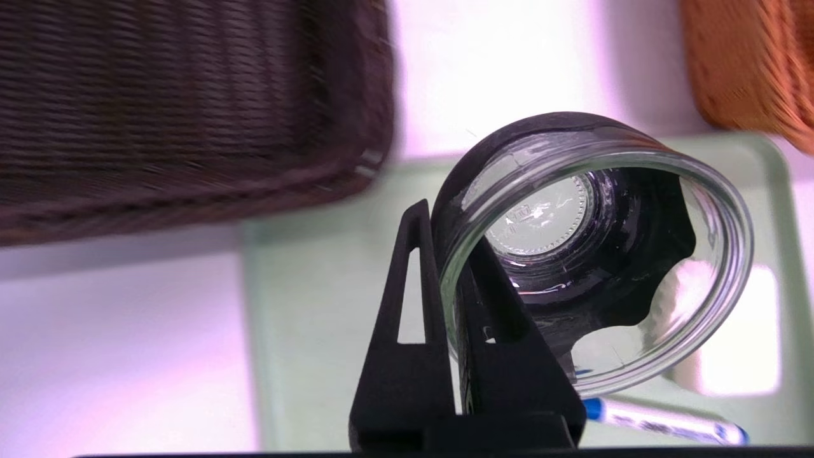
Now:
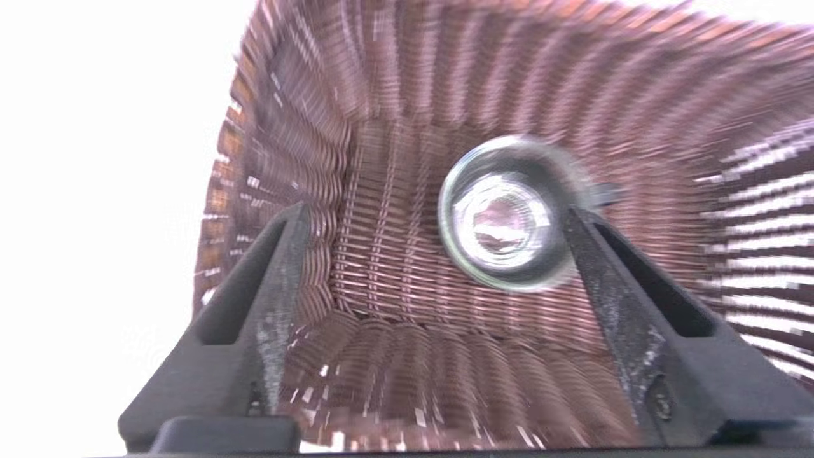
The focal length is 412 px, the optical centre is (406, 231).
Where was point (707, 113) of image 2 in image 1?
out of view
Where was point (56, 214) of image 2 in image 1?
out of view
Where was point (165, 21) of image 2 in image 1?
out of view
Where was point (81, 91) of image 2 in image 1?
out of view
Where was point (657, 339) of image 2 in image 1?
on the gripper
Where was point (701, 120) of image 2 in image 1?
out of view
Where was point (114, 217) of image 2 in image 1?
out of view
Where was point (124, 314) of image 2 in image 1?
out of view
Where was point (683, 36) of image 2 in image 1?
out of view
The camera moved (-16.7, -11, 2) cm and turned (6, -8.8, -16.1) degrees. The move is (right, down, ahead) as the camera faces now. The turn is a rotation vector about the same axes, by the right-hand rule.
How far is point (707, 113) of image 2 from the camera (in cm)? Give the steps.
Same point in image 1: out of view, so can't triangulate
Depth ≈ 21.9 cm
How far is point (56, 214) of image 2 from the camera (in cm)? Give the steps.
Same point in image 1: out of view, so can't triangulate
Depth ≈ 27.8 cm
